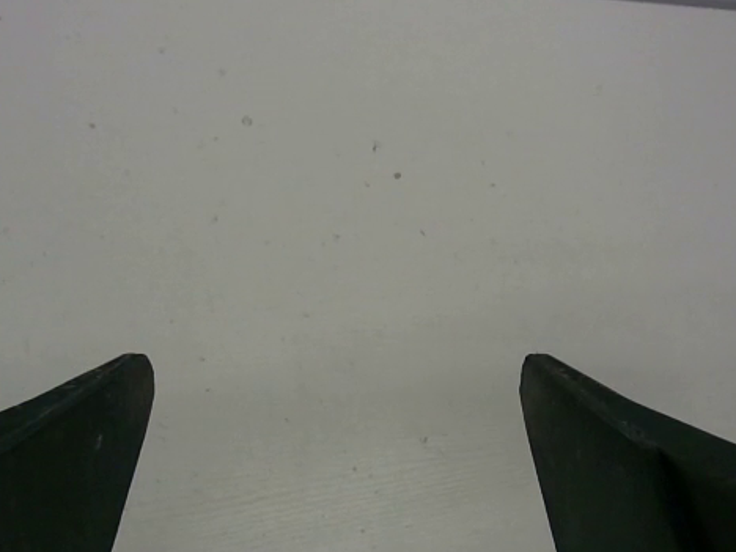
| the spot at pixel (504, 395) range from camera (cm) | 36.4 |
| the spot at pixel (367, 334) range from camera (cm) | 36.2 |
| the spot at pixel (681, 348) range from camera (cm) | 41.3 |
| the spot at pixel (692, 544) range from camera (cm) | 7.4 |
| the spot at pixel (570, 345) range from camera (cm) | 39.3 |
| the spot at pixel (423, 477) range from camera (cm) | 32.8 |
